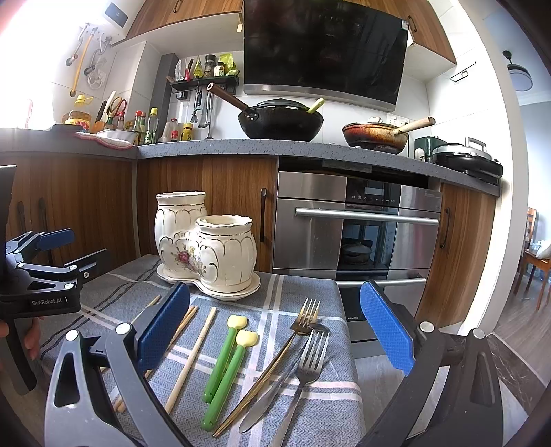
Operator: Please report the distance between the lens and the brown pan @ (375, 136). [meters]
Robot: 0.735 m
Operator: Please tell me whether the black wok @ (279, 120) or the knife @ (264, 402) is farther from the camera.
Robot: The black wok
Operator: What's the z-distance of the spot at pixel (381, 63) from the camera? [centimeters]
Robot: 78.8 cm
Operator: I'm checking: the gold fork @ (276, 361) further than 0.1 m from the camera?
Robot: Yes
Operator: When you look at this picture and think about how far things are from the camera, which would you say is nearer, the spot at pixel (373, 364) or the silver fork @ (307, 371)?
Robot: The silver fork @ (307, 371)
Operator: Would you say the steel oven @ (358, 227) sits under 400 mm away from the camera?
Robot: No
